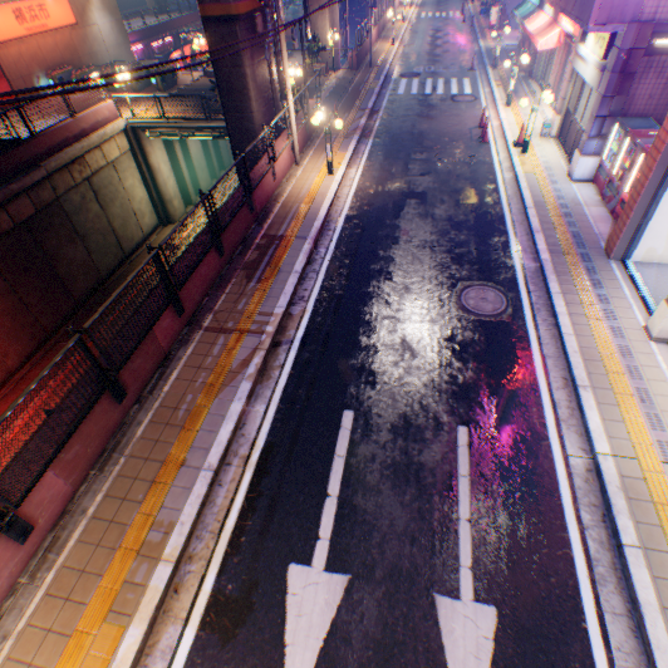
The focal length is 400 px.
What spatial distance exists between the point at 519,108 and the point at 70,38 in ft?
94.3

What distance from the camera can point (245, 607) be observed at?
5.79 metres

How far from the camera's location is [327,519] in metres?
6.51

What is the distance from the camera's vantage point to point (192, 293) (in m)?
9.53

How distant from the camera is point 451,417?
761 cm

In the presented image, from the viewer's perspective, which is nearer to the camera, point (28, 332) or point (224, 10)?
point (224, 10)

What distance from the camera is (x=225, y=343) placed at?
903cm

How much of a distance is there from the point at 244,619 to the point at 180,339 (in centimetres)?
555

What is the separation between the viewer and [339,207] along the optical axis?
13.4 metres

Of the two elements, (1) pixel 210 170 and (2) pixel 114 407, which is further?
(1) pixel 210 170

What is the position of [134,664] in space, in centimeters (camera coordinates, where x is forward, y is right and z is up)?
(537, -251, -416)

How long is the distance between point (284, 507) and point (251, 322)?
4.29 meters

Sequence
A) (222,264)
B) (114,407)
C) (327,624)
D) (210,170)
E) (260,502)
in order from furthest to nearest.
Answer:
1. (210,170)
2. (222,264)
3. (114,407)
4. (260,502)
5. (327,624)

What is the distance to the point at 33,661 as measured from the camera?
5377mm

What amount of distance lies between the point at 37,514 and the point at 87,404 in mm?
1645

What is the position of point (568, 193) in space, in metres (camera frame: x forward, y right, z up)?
(12.71, 7.61, 4.57)

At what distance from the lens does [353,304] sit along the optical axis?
9.98m

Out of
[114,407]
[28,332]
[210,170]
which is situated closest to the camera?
[114,407]

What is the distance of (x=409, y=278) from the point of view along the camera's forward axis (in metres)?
10.6

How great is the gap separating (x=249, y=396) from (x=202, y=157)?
78.8 ft

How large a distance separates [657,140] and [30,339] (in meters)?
22.2

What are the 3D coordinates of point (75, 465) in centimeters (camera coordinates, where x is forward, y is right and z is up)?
(674, -420, -212)

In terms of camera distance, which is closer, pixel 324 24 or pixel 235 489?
pixel 235 489
